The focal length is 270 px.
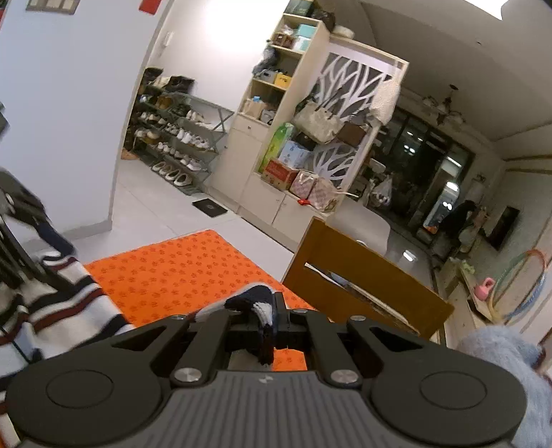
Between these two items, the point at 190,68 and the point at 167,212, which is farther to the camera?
the point at 190,68

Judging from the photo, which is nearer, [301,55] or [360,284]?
[360,284]

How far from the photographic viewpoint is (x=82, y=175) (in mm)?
1181

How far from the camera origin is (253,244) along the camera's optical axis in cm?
219.3

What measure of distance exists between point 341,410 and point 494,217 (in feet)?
15.254

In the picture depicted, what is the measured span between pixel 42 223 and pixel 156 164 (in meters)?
2.820

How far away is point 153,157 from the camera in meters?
2.809

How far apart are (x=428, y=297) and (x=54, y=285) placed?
0.708 meters

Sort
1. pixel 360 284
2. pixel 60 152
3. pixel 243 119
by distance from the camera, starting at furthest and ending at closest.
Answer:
pixel 243 119 → pixel 60 152 → pixel 360 284

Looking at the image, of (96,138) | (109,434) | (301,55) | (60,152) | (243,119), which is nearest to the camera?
(109,434)

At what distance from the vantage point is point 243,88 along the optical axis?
2.298 metres

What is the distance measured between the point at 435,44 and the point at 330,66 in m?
1.489

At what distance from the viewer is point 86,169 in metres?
1.183

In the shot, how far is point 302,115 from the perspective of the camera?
89.38 inches

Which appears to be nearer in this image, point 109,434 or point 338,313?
point 109,434

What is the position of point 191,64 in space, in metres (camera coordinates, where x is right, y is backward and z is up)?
(-0.933, -2.526, 1.821)

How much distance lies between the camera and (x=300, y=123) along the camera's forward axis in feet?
7.466

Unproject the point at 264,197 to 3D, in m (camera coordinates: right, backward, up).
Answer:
(-0.099, -2.398, 0.237)

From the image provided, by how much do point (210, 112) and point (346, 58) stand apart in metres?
1.438

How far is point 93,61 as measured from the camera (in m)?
0.877

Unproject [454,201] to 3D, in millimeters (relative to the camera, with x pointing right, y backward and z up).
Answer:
(3271, -4106, 452)

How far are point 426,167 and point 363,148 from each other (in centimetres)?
285.1

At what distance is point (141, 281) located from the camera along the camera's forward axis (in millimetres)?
371
